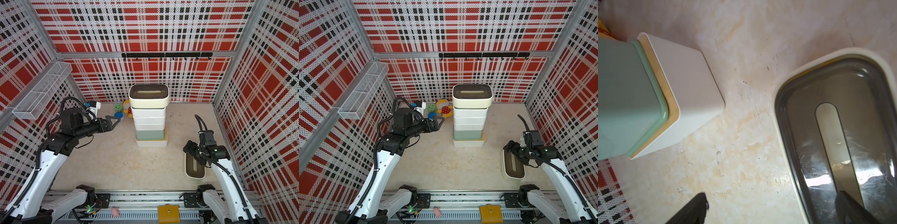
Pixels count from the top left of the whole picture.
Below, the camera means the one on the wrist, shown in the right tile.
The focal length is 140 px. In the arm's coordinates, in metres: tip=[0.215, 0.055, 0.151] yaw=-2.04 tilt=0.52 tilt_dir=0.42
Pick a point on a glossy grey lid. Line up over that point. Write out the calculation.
Glossy grey lid: at (805, 129)
Going straight down, the gripper lands at: (796, 158)
Offset right in the picture ~ 0.008 m
Offset up in the picture ~ 0.034 m
Picture right, in the arm's axes = (cos(yaw), sin(yaw)) = (cos(-2.04), sin(-2.04)) = (-0.452, -0.892)
Picture up, in the arm's axes = (-sin(yaw), cos(yaw)) = (0.892, -0.452)
Move = offset right * picture right + offset up * picture up = 0.008 * (-0.452, -0.892) + 0.034 * (0.892, -0.452) = (0.027, -0.023) m
New position = tip + move = (0.215, 0.055) + (0.027, -0.023) = (0.242, 0.032) m
Length of the move = sqrt(0.027**2 + (-0.023)**2) = 0.035 m
Lined up before the move (within 0.02 m)? 0.035 >= 0.02, so no
